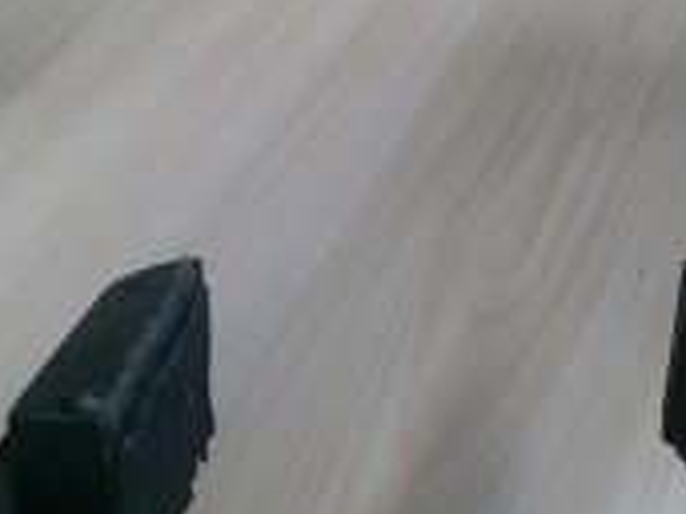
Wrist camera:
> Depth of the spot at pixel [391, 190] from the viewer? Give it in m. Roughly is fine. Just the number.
0.20
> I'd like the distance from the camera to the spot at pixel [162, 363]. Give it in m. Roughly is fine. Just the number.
0.08
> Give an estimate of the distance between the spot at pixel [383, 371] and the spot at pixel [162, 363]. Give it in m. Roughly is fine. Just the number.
0.10
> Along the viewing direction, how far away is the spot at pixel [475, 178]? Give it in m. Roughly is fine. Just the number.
0.21
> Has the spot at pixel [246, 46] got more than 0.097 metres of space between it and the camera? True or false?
true
